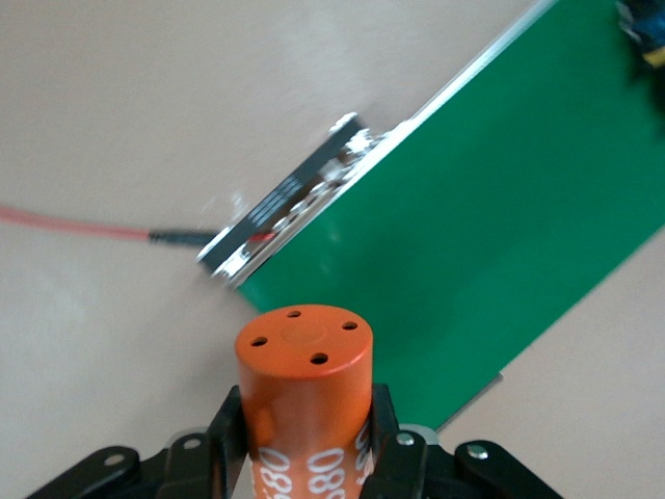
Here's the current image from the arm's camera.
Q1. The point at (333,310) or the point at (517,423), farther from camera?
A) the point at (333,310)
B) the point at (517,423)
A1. B) the point at (517,423)

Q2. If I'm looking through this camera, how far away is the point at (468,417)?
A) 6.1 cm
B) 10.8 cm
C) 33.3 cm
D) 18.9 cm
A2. C) 33.3 cm

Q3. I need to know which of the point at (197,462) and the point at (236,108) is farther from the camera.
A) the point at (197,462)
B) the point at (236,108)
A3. B) the point at (236,108)

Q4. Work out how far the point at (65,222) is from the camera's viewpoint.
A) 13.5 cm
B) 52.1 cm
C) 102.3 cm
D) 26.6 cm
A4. D) 26.6 cm

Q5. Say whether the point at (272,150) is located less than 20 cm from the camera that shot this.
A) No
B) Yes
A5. A) No

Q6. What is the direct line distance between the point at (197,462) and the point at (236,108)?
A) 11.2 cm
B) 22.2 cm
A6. B) 22.2 cm

